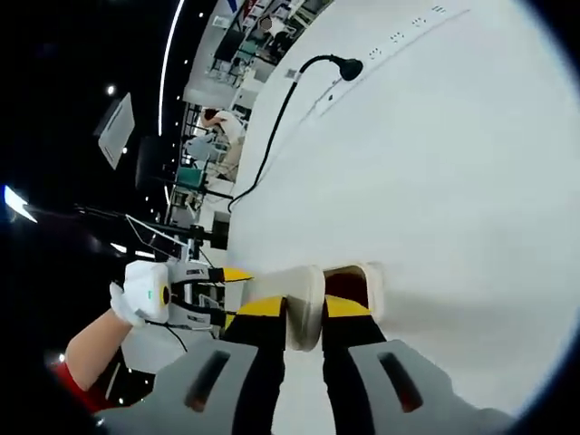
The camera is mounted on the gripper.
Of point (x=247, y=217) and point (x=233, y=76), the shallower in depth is point (x=247, y=217).
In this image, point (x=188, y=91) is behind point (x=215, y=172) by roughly 2.228 m.
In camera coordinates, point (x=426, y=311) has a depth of 0.105 m.
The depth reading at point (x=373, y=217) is 0.170 m.
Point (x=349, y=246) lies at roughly 0.187 m from the camera.
